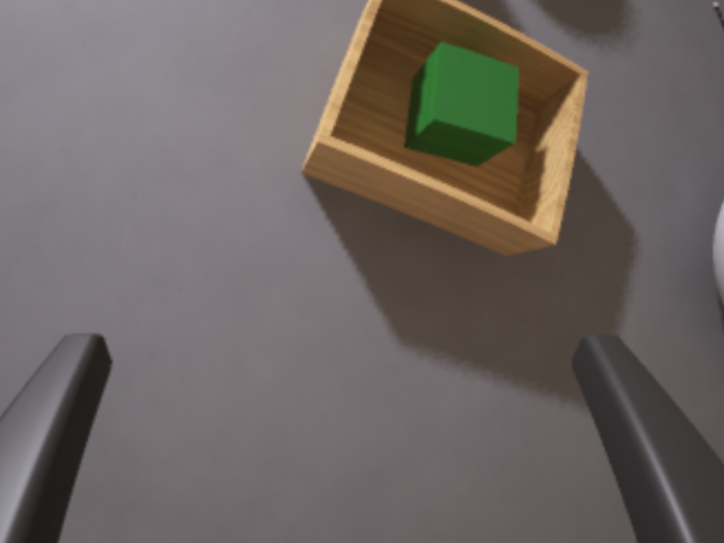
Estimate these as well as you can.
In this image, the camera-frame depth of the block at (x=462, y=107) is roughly 0.258 m.
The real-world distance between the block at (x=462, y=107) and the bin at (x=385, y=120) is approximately 0.053 m.
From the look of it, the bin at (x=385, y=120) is 0.296 m from the camera.
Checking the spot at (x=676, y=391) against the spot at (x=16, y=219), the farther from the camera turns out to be the spot at (x=676, y=391).
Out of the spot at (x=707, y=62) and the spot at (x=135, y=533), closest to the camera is the spot at (x=135, y=533).
